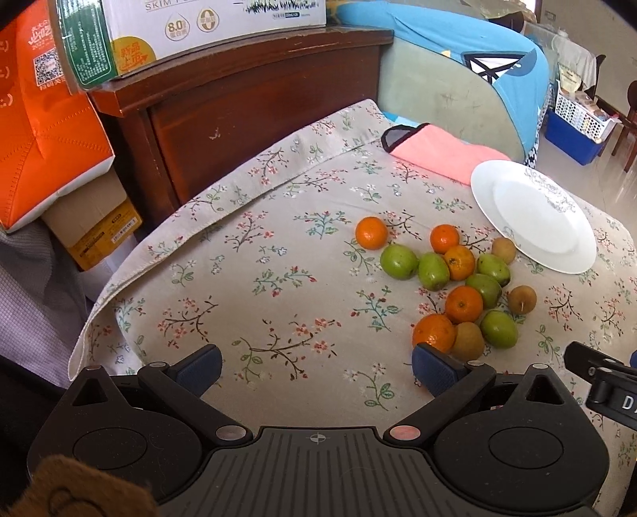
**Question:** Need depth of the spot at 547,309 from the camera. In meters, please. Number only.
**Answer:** 0.227

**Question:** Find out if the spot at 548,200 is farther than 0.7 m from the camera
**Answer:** no

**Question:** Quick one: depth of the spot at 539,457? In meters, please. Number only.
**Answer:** 0.042

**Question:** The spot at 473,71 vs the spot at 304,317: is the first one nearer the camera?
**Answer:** no

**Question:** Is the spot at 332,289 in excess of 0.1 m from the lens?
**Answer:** yes

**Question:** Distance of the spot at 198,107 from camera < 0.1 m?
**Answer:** no

